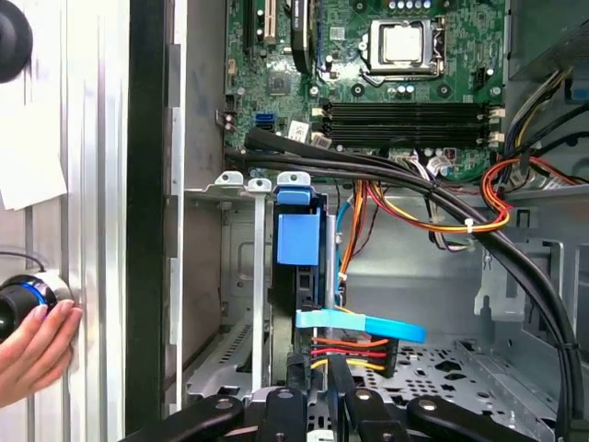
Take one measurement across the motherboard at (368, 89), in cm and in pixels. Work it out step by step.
Actual size ≈ 24.5 cm
Opposite edges: (226, 88), (503, 90)
Apparent size = √((503 − 226)² + (90 − 88)²) = 277 px
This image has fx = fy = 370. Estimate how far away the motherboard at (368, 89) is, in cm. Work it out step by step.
Distance = focal length × actual size ÷ apparent size = 370 × 24.5 ÷ 277 = 32.7 cm
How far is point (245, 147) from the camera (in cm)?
30.1
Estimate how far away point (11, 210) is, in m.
0.371
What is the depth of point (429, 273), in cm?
33.9
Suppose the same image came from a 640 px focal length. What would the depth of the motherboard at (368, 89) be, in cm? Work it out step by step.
Distance = focal length × actual size ÷ apparent size = 640 × 24.5 ÷ 277 = 56.6 cm
